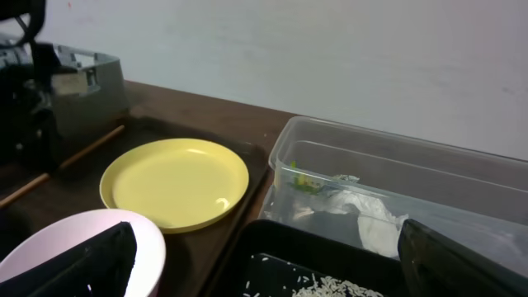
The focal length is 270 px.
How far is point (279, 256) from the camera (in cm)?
27.9
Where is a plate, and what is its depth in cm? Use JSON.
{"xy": [176, 181], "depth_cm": 36.8}
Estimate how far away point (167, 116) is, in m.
0.547
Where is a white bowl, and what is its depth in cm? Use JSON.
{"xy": [81, 226], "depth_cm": 24.1}
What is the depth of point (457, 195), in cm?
33.7
